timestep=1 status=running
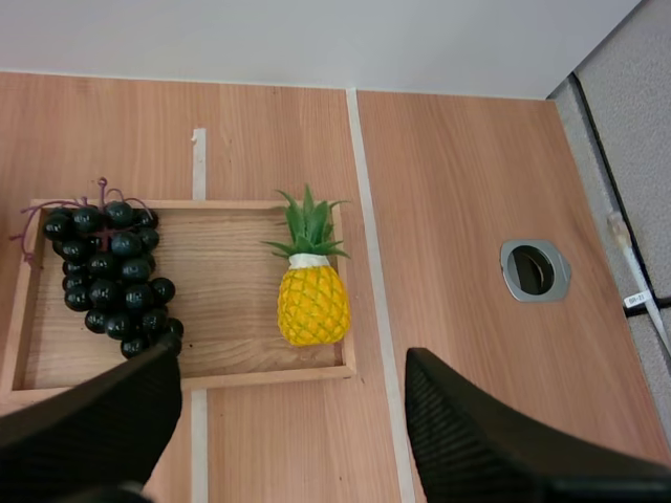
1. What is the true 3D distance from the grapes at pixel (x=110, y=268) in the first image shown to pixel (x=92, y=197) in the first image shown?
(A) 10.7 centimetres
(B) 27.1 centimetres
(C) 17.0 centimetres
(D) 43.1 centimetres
(A) 10.7 centimetres
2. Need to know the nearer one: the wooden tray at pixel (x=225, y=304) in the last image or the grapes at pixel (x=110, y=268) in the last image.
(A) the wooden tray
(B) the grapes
(B) the grapes
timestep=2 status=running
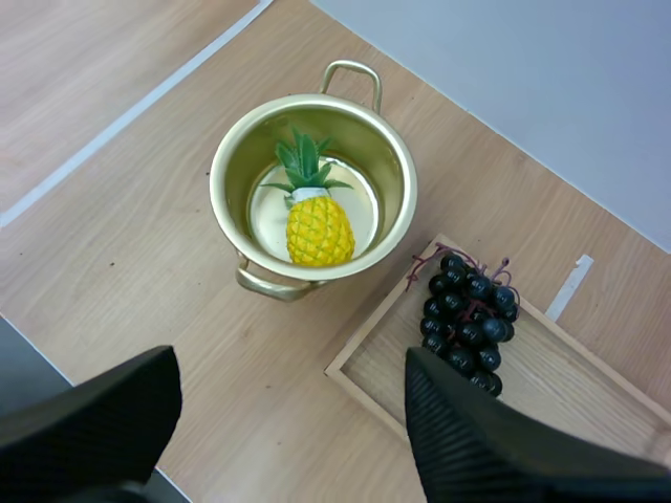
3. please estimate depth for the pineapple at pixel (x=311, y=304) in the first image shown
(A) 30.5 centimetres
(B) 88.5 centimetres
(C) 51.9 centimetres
(A) 30.5 centimetres
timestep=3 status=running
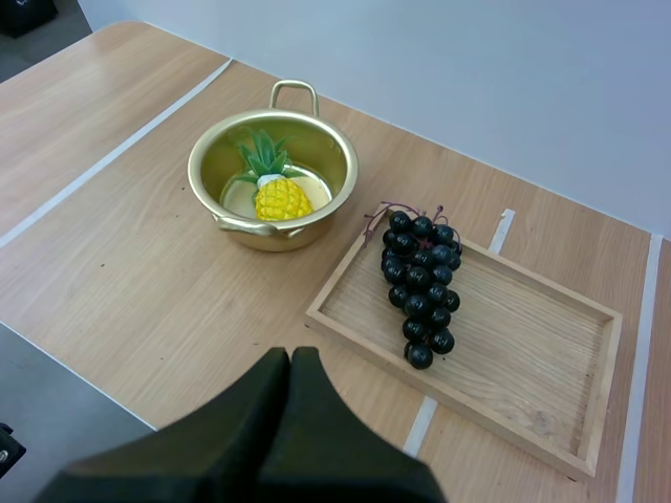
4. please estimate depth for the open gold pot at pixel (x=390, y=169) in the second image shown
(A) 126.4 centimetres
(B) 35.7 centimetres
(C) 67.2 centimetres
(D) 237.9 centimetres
(B) 35.7 centimetres
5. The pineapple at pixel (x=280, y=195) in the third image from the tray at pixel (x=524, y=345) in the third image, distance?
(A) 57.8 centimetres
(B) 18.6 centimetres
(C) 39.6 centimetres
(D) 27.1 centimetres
(D) 27.1 centimetres
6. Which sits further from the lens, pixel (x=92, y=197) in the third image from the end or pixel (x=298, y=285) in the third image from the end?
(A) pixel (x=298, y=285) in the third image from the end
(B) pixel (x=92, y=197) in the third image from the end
(B) pixel (x=92, y=197) in the third image from the end
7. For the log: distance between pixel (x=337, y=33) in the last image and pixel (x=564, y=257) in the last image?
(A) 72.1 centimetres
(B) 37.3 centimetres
(B) 37.3 centimetres
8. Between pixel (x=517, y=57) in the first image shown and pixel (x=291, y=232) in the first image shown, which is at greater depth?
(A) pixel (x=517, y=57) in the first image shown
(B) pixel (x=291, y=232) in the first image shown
(A) pixel (x=517, y=57) in the first image shown
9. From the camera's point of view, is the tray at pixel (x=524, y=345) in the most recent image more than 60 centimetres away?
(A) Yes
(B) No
(B) No
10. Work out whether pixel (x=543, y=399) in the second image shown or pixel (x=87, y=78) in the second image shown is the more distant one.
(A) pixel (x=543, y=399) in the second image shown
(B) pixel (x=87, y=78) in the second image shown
(B) pixel (x=87, y=78) in the second image shown
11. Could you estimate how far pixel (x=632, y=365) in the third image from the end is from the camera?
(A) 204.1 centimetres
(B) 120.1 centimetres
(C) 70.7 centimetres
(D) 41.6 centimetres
(D) 41.6 centimetres
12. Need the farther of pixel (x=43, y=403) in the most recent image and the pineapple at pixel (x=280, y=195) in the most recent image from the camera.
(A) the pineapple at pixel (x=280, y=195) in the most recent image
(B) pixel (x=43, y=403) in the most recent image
(B) pixel (x=43, y=403) in the most recent image
